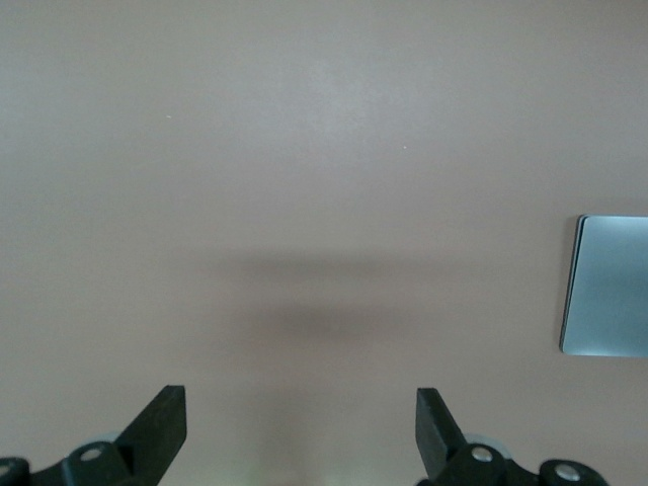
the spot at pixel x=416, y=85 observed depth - 0.523 meters
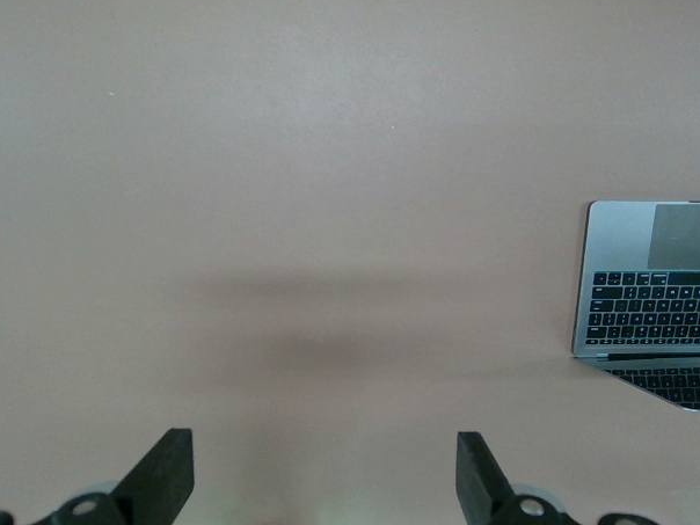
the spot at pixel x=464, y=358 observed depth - 0.598 meters
